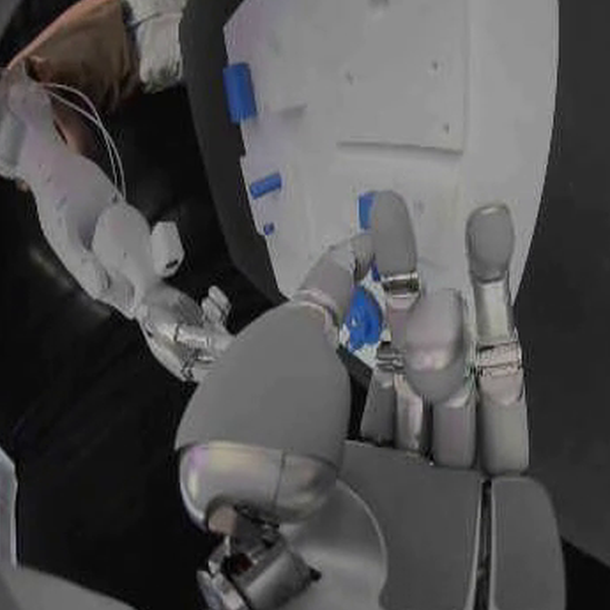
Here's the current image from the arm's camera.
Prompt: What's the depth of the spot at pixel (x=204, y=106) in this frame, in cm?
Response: 44.3cm.

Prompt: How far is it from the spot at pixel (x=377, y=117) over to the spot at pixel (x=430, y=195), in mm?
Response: 60mm.

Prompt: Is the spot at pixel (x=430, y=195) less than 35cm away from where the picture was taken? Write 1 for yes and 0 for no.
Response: 1

